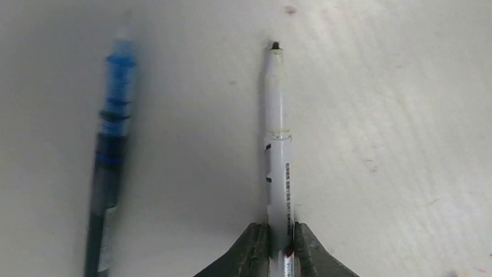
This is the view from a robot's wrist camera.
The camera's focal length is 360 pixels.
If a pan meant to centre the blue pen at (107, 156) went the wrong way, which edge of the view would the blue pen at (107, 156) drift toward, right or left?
left

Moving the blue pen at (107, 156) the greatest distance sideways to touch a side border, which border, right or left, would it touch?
right

